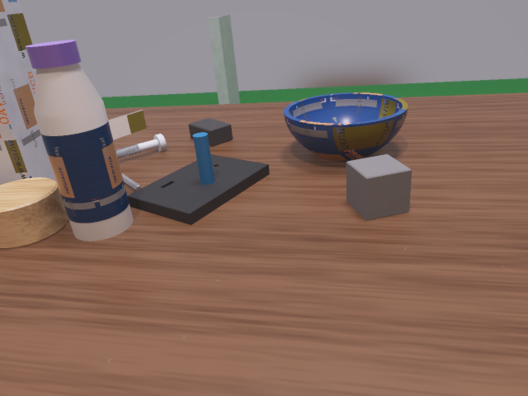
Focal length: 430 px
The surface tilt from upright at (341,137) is 18 degrees.
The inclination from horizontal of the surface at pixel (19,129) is 90 degrees.
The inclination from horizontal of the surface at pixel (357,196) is 90 degrees.
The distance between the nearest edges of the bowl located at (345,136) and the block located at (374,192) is 0.04 meters.
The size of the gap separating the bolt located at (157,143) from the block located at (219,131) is 0.04 meters.
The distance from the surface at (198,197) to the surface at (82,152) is 0.09 meters.
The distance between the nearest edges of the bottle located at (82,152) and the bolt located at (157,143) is 0.12 meters.
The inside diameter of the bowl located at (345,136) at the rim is 0.11 meters.
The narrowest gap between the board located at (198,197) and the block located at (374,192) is 0.09 meters.
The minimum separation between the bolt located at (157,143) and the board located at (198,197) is 0.07 meters.
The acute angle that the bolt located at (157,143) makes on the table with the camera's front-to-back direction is 58 degrees.
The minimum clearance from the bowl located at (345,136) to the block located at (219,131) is 0.08 meters.
